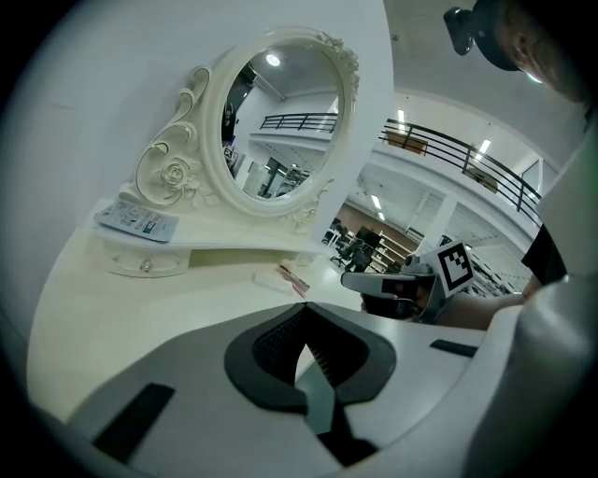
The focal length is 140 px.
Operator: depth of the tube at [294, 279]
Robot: Approximately 46.6 centimetres
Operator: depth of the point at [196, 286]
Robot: Approximately 25.5 centimetres
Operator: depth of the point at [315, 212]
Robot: Approximately 67.9 centimetres
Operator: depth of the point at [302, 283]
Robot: Approximately 46.0 centimetres
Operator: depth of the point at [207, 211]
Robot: Approximately 34.2 centimetres
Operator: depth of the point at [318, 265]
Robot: Approximately 73.4 centimetres
